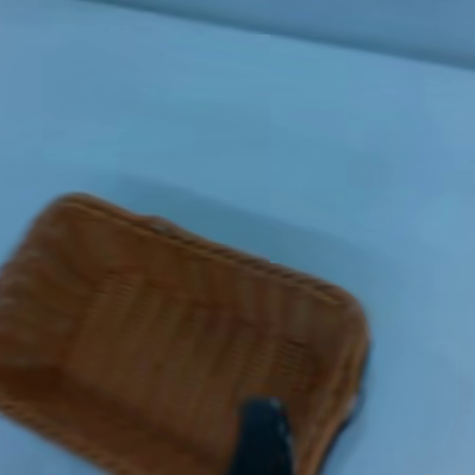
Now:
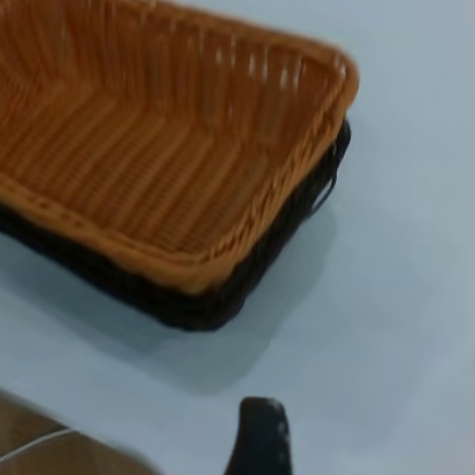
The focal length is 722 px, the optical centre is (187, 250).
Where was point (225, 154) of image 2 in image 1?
[265, 343]
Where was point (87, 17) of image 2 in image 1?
[127, 243]
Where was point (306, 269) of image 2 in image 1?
[350, 431]
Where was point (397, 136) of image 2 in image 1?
[420, 277]
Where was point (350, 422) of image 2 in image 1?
out of view
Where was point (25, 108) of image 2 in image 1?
[87, 309]
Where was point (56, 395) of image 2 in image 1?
out of view
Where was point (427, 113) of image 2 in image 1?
[448, 248]
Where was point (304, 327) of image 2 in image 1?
out of view
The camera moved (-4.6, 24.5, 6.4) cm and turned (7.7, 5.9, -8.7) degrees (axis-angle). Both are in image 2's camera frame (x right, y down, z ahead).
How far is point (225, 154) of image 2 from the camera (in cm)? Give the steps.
Match in image 1: (265, 343)
Lens distortion: small
With the camera's turn undone = (265, 343) rotated by (-7.7, -5.9, 8.7) degrees = (169, 448)
Parallax in y = 448 − 154 = 294 px
Pixels from centre = 448 − 250 = 198 px
Depth = (focal length × move down − pixels from centre × move ahead) / parallax = (722 × 24.5 − 198 × 6.4) / 294 = (17689 − 1267.2) / 294 = 16421.8 / 294 = 55.9 cm
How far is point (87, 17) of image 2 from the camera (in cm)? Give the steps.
Match in image 1: (127, 243)
Lens distortion: small
With the camera's turn undone = (127, 243) rotated by (-7.7, -5.9, 8.7) degrees = (45, 326)
Parallax in y = 326 − 17 = 309 px
Pixels from centre = 326 − 250 = 76 px
Depth = (focal length × move down − pixels from centre × move ahead) / parallax = (722 × 24.5 − 76 × 6.4) / 309 = (17689 − 486.4) / 309 = 17202.6 / 309 = 55.7 cm
